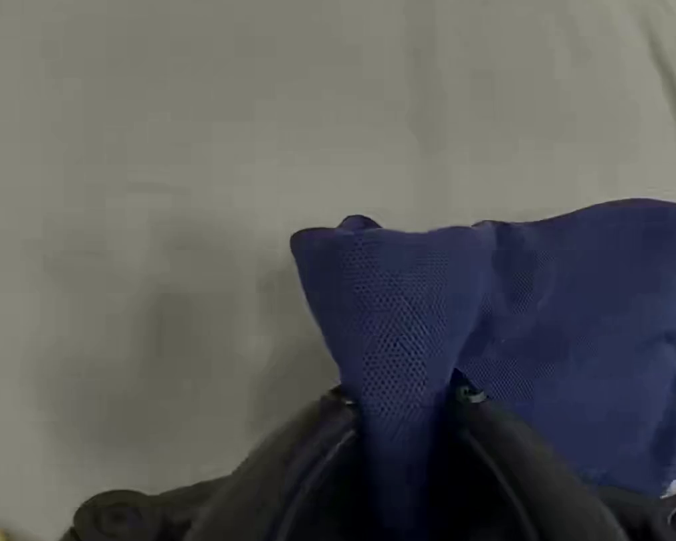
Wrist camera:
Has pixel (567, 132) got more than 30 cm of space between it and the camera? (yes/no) No
